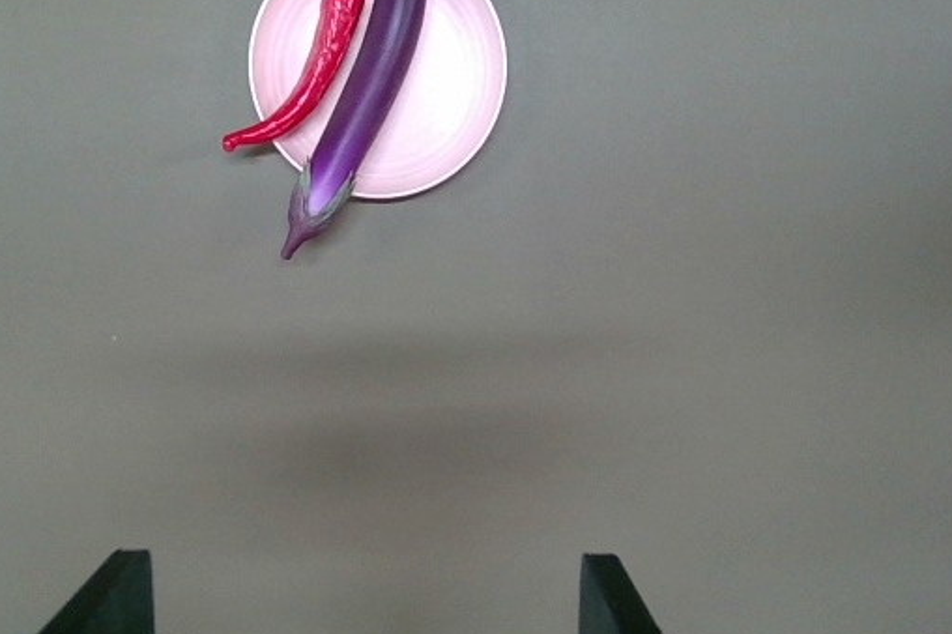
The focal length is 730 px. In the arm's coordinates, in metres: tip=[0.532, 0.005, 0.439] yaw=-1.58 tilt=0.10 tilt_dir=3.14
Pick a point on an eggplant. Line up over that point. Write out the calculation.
Eggplant: at (324, 187)
Where the gripper would land: (402, 268)
Offset right in the image ≈ -0.056 m
Offset up in the image ≈ 0.070 m
Image right, in the arm's axes = (cos(yaw), sin(yaw)) = (cos(-1.58), sin(-1.58)) = (-0.009, -1.000)
Image up, in the arm's axes = (-sin(yaw), cos(yaw)) = (1.000, -0.009)
Move = offset right · image right + offset up · image up = -0.056 · (-0.009, -1.000) + 0.070 · (1.000, -0.009) = (0.071, 0.055) m
Target = tip + move = (0.532, 0.005) + (0.071, 0.055) = (0.603, 0.060) m
Length of the move = √(0.071² + 0.055²) = 0.090 m
Lined up already (within 0.02 m)? 0.090 ≥ 0.02, so no
